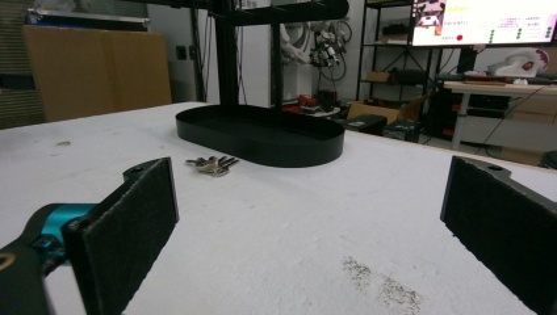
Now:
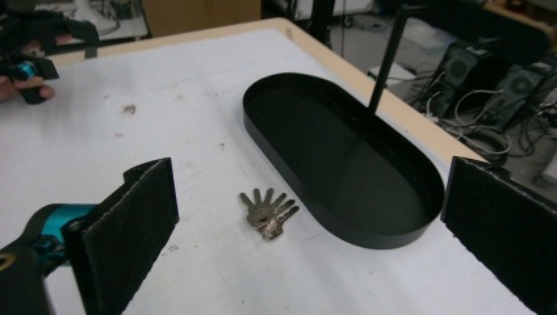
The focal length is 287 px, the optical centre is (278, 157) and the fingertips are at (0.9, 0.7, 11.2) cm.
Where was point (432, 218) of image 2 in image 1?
[342, 133]
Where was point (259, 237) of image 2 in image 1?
[209, 176]
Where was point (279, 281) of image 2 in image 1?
[234, 191]
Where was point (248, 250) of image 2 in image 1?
[201, 183]
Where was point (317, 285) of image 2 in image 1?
[268, 187]
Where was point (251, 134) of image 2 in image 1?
[186, 138]
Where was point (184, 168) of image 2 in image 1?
[130, 160]
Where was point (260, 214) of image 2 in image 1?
[207, 166]
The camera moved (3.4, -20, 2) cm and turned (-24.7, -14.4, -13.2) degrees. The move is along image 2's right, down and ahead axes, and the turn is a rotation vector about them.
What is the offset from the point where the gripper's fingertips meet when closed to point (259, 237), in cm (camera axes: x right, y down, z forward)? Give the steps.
In image 1: (209, 176)
Lens distortion: small
With the camera's turn undone = (209, 176) rotated by (24.7, 14.4, 13.2) degrees = (293, 40)
Disparity in y = 40 − 237 = -197 px
Pixels from centre = 40 − 157 = -117 px
Depth = (focal length × move down − pixels from centre × move ahead) ÷ disparity = (287 × (-20) − (-117) × 2) ÷ (-197) = (-5740 − (-234)) ÷ (-197) = -5506 ÷ (-197) = 27.9 cm
Right of the camera = (x − centre x) × depth ÷ focal length = (259 − 278) × 27.9 ÷ 287 = -1.8 cm
Down from the camera = (y − centre y) × depth ÷ focal length = (237 − 157) × 27.9 ÷ 287 = 7.8 cm
Offset = (right, down, depth) − fingertips = (-1.8, 7.8, 27.9) − (0.9, 0.7, 11.2) = (-2.7, 7.1, 16.7) cm
Between the fingers? no
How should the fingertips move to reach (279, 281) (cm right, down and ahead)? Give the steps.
In image 1: (234, 191)
Lens distortion: small
With the camera's turn undone = (234, 191) rotated by (24.7, 14.4, 13.2) degrees = (315, 62)
Disparity in y = 62 − 281 = -219 px
Pixels from centre = 62 − 157 = -95 px
Depth = (focal length × move down − pixels from centre × move ahead) ÷ disparity = (287 × (-20) − (-95) × 2) ÷ (-219) = (-5740 − (-190)) ÷ (-219) = -5550 ÷ (-219) = 25.3 cm
Right of the camera ≈ 0.1 cm
Down from the camera ≈ 11.1 cm
Offset = (right, down, depth) − fingertips = (0.1, 11.1, 25.3) − (0.9, 0.7, 11.2) = (-0.8, 10.4, 14.1) cm
Between the fingers? no
